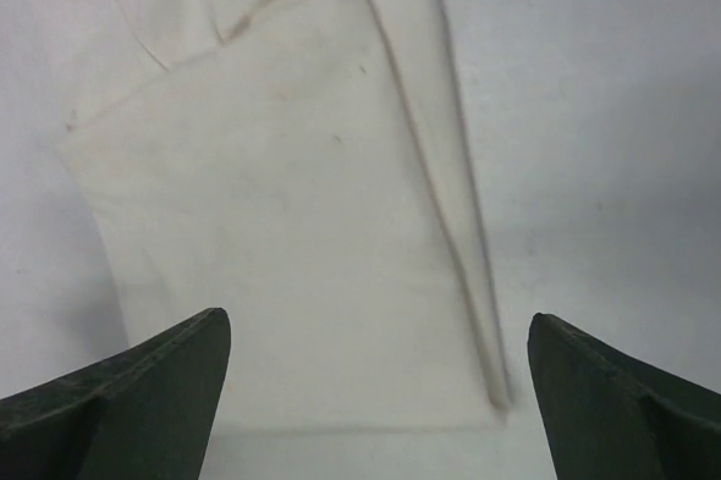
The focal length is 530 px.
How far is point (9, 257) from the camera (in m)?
0.38
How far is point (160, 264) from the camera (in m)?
0.33
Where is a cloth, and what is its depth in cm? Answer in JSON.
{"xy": [246, 171], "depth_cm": 28.9}
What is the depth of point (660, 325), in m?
0.23
